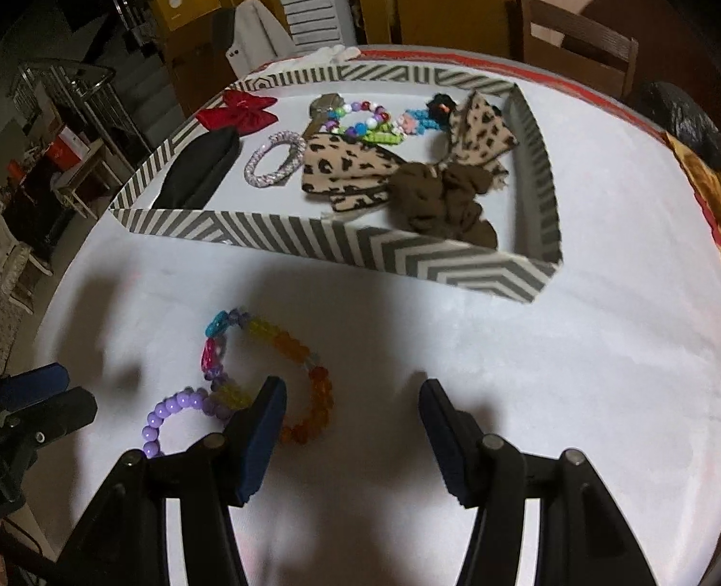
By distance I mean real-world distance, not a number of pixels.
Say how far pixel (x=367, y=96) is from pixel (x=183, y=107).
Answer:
98 centimetres
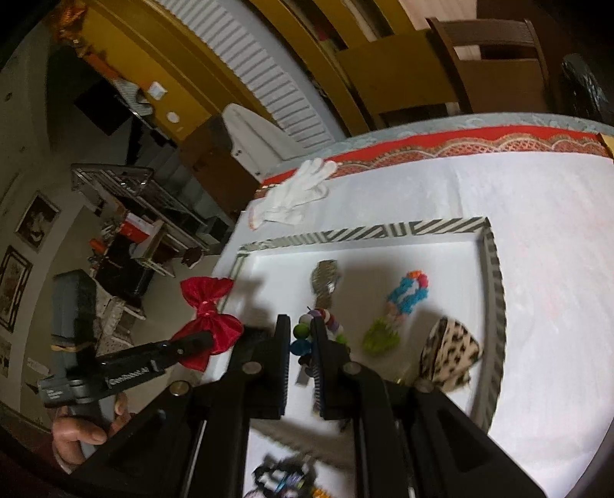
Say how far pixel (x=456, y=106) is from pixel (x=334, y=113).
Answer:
58 centimetres
